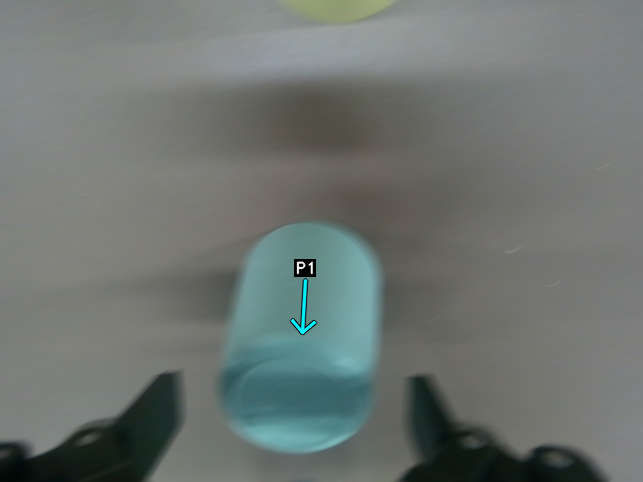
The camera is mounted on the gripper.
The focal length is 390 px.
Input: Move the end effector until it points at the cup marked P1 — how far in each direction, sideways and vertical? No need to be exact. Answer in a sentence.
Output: Shift it 0 centimeters to the right and 3 centimeters up.
